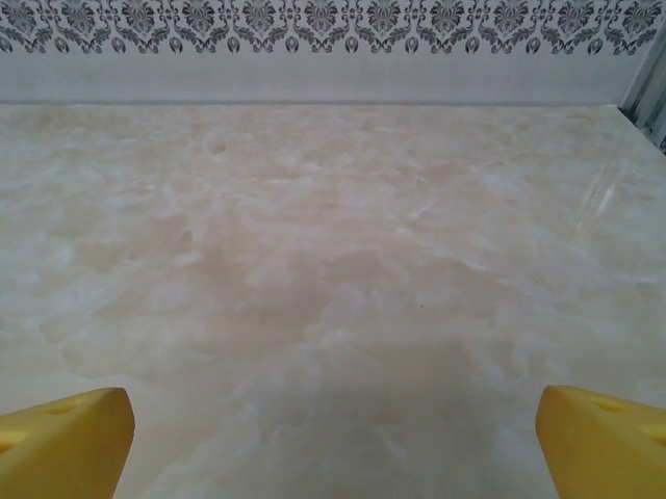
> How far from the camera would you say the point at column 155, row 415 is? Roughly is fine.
The camera is 18 cm from the point at column 155, row 415.
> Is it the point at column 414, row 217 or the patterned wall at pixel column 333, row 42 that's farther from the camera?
The patterned wall at pixel column 333, row 42 is farther.
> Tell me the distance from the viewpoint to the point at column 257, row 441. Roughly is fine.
It's 18 cm away.
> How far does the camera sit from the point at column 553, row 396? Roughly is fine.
The camera is 9 cm from the point at column 553, row 396.
